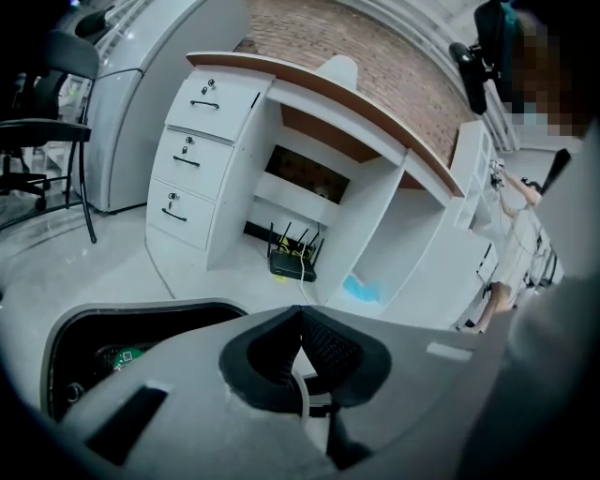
Is the point at (x=344, y=115) or the point at (x=266, y=298) the nearer one? Reply in plain English. I'd say the point at (x=344, y=115).
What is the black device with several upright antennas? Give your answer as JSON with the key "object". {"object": "router"}
Distance, the point at (x=266, y=298) to the black router located at (x=292, y=266)? No need to be exact. Reply in plain English. I get 25 centimetres.
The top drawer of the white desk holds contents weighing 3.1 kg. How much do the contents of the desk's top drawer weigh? The contents of the top drawer weigh 3.1 kg.
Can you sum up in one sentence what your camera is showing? A wide, tilted view of a bright room shows a white desk with drawers, electronics underneath it, a brick-patterned wall behind, a dark chair to the left, and part of a gripper in the foreground.
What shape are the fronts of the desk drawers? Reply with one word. Rectangular
Tell me if the black router located at (x=292, y=266) is beyond 100 centimetres from the camera. no
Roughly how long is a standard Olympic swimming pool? 50 metres
Where along the depth axis is the point at (x=212, y=231), counting from the camera? No need to be exact. Reply in plain English. 43 centimetres, roughly.
